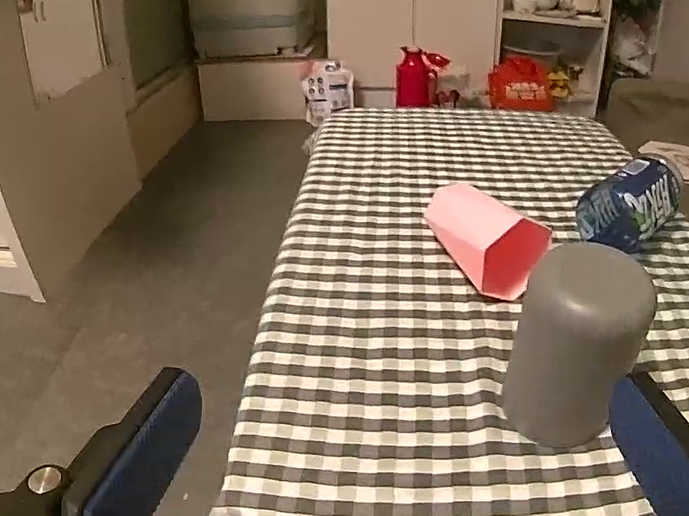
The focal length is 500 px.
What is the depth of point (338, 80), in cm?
192.4
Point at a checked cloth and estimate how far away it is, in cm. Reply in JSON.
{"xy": [379, 470], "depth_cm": 25.2}
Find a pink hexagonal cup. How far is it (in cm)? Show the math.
Position in the image: (496, 245)
Edges: (463, 271), (501, 202)
Size in the image = sqrt((501 - 463)^2 + (271 - 202)^2) = 79 px
Actual size: about 5.7 cm
Depth = focal length * actual size / size in the image = 500 * 5.7 / 79 = 36.1 cm
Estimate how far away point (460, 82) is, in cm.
183.1
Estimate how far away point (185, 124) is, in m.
1.92
